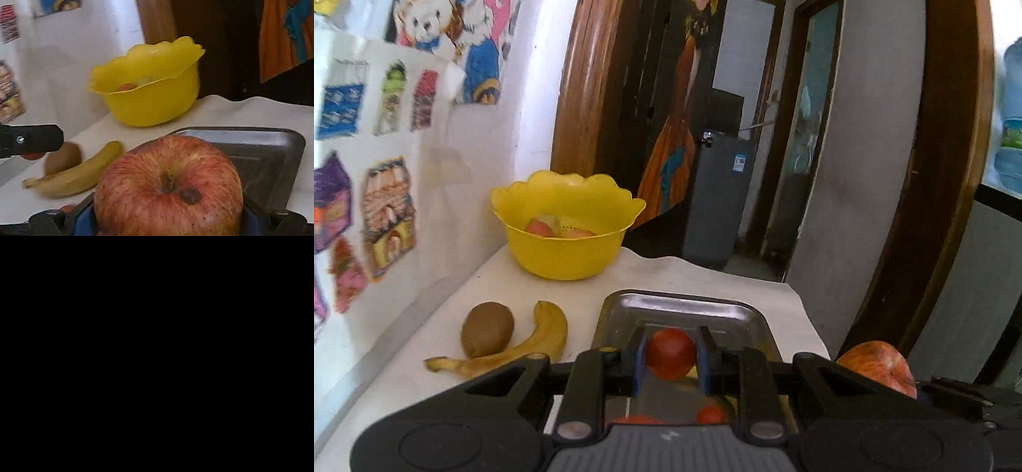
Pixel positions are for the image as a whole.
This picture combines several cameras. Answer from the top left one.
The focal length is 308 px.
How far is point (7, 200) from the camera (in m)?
0.39
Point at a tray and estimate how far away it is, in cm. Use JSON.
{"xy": [267, 158], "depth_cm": 36.1}
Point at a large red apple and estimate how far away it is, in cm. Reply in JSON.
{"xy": [168, 207], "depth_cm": 9.6}
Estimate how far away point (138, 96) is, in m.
0.47
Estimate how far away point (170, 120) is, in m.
0.54
